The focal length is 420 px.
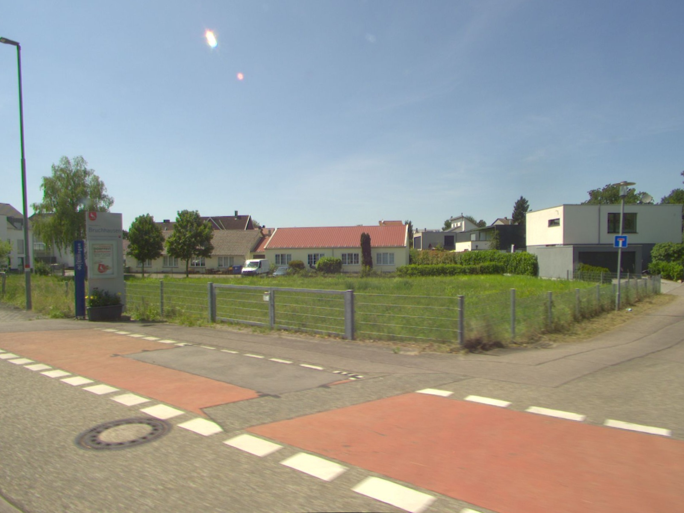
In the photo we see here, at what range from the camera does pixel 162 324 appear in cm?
1203

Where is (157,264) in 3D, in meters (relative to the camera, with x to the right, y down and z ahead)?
(-28.85, 1.22, 65.87)

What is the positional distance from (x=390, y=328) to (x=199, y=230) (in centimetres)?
4694

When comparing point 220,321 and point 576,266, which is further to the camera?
point 576,266

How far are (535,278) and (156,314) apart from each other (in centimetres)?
3655

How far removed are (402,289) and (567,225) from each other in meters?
22.6

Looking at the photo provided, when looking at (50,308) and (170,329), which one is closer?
(170,329)

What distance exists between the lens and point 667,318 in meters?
14.7

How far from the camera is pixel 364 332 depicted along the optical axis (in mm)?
9264

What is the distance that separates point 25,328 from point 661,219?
165ft

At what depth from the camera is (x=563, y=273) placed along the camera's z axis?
36.0 metres

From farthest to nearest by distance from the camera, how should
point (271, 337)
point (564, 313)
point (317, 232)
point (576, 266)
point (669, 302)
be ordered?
point (317, 232) → point (576, 266) → point (669, 302) → point (564, 313) → point (271, 337)

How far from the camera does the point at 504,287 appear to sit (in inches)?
1267

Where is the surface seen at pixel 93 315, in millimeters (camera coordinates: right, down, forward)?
(-7424, 1706, 12591)

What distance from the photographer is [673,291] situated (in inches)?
1131

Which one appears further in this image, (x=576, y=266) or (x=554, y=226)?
(x=554, y=226)

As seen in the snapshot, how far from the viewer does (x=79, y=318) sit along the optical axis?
12.7 m

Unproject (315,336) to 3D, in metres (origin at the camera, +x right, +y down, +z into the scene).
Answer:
(-0.61, 1.79, 9.75)

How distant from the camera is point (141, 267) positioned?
66513 mm

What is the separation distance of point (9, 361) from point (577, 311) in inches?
558

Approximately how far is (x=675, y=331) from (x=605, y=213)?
33687 mm

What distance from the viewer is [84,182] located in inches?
2008

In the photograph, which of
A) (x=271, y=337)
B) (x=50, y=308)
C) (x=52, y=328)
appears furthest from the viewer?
(x=50, y=308)
